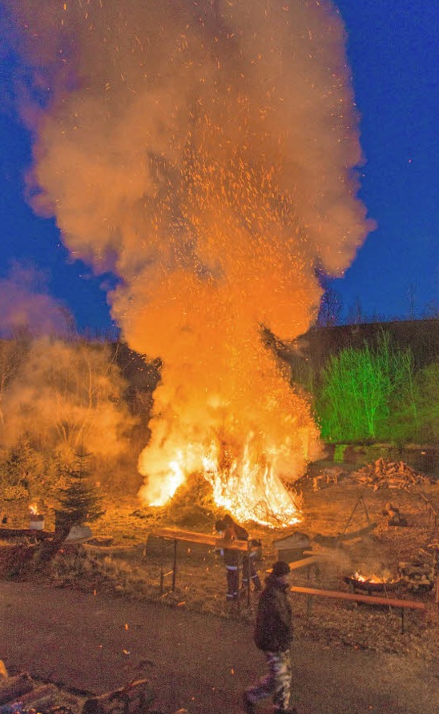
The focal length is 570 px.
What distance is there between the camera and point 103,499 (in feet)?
58.5

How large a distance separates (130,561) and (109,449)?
12.0m

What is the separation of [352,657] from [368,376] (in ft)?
92.3

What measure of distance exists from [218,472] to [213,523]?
179 centimetres

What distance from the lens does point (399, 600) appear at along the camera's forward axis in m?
7.32

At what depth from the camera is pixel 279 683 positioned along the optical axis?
497 cm

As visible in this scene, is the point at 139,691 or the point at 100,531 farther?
the point at 100,531

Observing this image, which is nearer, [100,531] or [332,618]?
[332,618]

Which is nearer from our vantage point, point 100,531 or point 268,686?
point 268,686

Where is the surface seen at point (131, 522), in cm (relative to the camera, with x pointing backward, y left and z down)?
(-1504, 232, 438)

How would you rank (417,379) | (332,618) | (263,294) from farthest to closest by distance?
(417,379), (263,294), (332,618)

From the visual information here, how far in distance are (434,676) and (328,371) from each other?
98.2 feet

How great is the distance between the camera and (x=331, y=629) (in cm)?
702

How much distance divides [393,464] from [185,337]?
10932 mm

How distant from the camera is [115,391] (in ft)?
81.0

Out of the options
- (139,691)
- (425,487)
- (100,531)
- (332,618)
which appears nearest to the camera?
(139,691)

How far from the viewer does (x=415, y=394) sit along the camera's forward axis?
3193cm

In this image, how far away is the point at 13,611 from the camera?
310 inches

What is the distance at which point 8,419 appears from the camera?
23.6m

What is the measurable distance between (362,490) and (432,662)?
14589 mm

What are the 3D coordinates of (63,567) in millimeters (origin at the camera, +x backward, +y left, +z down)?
(-9623, 2632, 3556)

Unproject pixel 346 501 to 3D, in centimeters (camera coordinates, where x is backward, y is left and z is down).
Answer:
(-1831, -412, 469)

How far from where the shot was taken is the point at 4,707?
14.6 ft
